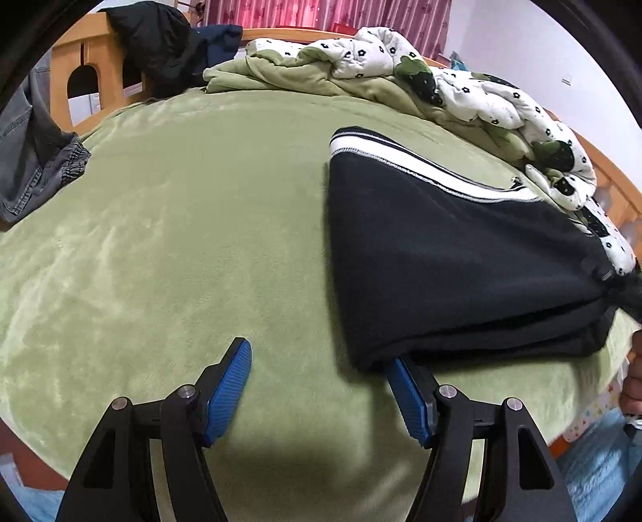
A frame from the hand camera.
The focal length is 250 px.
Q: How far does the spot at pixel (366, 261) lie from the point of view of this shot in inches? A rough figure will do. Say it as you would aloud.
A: five inches
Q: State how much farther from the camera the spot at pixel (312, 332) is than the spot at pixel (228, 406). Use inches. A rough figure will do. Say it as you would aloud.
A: two inches
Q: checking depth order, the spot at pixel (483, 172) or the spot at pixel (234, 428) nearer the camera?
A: the spot at pixel (234, 428)
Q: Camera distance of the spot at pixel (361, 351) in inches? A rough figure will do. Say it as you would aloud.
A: four inches
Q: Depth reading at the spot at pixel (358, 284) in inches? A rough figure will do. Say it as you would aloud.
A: five inches
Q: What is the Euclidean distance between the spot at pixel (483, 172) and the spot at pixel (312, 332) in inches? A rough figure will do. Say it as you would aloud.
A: twenty inches
